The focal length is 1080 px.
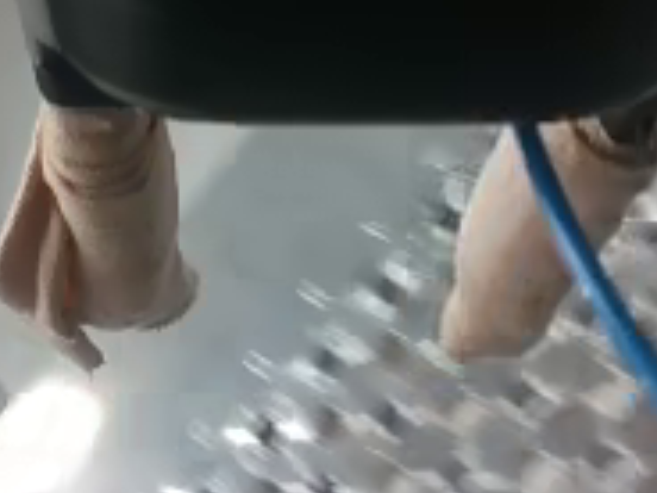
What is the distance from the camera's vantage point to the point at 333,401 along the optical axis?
22.8cm

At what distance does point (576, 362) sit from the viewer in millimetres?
209

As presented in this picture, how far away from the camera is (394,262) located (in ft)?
0.768

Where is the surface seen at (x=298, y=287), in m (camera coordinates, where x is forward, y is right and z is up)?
(0.243, -0.007, -0.009)

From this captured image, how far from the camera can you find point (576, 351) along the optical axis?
20.9 centimetres

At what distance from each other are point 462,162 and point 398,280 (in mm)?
29

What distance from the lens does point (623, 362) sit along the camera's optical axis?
0.205 m

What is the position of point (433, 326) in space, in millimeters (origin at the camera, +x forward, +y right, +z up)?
(224, 22, -16)

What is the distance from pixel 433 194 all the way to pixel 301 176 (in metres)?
0.035

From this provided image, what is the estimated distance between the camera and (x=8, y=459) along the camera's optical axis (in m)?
0.262

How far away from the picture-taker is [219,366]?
24.4 cm

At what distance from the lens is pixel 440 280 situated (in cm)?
22.8

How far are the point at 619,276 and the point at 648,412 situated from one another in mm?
27

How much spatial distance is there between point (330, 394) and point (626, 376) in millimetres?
60

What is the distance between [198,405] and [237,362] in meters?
0.013

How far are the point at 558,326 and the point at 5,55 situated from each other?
1322 mm

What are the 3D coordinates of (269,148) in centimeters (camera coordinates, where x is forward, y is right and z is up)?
(26.1, -1.4, 2.4)

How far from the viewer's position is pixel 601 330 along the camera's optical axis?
209mm
